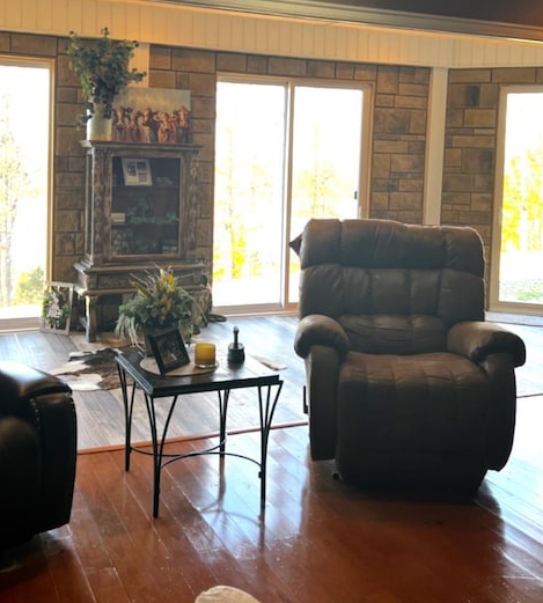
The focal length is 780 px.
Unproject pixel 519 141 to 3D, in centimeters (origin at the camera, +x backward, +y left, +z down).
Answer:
(-723, -228, -147)

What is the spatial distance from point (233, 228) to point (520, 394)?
3087 mm

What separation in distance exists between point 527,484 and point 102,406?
217cm

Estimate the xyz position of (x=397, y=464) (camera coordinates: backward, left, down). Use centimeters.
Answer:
(-316, -51, 66)

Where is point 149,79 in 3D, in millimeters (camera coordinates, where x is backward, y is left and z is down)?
(-6238, 985, -1802)

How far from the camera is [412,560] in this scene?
8.81 ft

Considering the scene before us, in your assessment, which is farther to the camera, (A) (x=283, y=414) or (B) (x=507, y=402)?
(A) (x=283, y=414)

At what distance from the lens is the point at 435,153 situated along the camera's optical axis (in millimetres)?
7384

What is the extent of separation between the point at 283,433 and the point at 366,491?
0.76 meters

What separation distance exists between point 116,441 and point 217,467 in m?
0.55

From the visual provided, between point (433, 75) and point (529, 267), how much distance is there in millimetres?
1996

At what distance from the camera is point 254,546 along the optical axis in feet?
8.92

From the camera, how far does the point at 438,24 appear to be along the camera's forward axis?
4.11 meters

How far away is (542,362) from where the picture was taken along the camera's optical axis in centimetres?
548

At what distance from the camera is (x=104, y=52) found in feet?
18.4

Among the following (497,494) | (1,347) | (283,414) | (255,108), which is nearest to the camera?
(497,494)

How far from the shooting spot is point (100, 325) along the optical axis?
5890 millimetres

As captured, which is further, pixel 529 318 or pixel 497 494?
pixel 529 318

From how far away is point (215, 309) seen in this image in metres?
6.89

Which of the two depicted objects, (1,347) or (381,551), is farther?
(1,347)

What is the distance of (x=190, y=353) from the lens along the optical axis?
3.43 meters

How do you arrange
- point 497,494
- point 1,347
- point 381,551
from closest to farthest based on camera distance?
point 381,551, point 497,494, point 1,347

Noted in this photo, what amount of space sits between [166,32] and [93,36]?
597 mm
